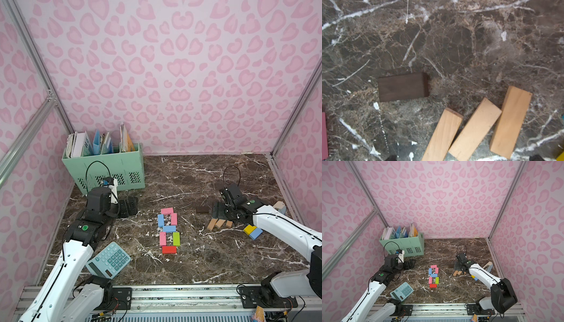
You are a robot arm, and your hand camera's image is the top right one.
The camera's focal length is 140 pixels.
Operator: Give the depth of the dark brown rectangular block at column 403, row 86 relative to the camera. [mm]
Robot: 173 mm.
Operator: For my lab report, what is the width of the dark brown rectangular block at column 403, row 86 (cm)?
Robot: 2.9 cm.
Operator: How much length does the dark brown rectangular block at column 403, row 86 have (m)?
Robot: 0.063 m.
